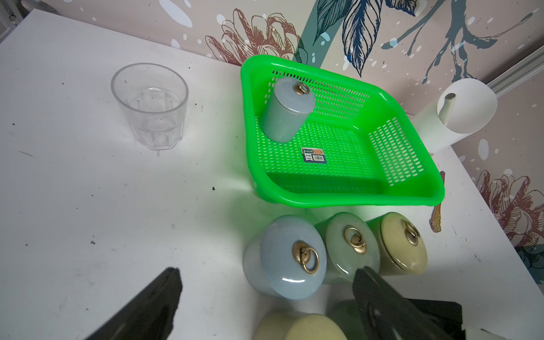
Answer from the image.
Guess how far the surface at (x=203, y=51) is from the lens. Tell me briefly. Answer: Maybe 44.0 centimetres.
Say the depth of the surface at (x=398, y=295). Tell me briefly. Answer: 7.3 centimetres, roughly.
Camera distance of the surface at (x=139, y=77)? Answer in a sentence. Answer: The camera is 25.0 centimetres from the surface at (x=139, y=77).
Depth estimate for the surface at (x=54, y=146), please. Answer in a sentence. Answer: I'd say 24.7 centimetres.
